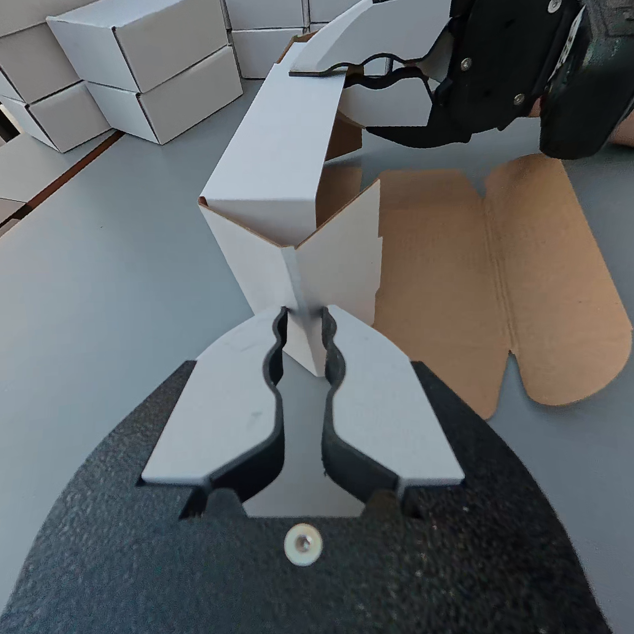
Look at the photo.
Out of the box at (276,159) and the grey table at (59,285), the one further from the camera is the grey table.
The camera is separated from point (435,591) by 4.2 centimeters.
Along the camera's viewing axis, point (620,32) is 12.3 centimeters out.
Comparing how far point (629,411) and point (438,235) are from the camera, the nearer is point (629,411).
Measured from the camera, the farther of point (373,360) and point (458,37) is point (458,37).
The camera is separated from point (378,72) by 38.5 centimeters.
